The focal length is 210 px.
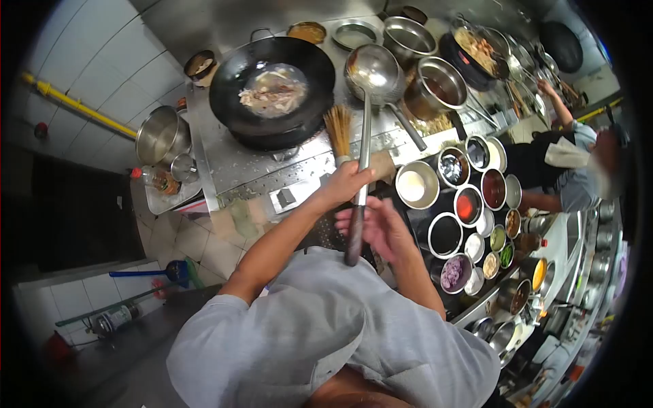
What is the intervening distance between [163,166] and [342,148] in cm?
70.9

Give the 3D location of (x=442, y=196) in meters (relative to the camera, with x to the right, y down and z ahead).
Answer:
(0.521, 0.011, 0.760)

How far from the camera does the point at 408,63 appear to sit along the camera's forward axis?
69.1cm

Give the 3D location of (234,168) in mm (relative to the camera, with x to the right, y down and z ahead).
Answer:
(-327, -100, 771)

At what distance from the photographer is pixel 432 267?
70.4cm

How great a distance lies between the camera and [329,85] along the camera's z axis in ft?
2.053

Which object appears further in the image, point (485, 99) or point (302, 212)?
point (485, 99)

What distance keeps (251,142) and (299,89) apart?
0.921 feet

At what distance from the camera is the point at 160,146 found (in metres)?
0.805

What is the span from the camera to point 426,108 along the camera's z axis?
71.1 centimetres

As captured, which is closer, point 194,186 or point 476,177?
point 476,177

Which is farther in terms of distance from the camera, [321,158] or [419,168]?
[321,158]

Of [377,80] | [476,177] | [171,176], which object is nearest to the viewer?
[377,80]

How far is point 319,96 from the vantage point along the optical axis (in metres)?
0.643

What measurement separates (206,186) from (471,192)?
1.035 meters

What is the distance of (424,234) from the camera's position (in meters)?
0.705

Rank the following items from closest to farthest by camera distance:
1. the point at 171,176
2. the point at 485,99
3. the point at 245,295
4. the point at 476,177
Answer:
the point at 245,295, the point at 476,177, the point at 171,176, the point at 485,99

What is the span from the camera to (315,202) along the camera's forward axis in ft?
1.257

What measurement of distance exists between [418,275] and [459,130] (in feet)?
2.402

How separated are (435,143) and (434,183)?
0.619ft

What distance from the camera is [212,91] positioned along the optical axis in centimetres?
59.3

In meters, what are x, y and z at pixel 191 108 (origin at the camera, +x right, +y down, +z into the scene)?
(-0.573, -0.390, 0.768)

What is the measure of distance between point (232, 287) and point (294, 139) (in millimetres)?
567
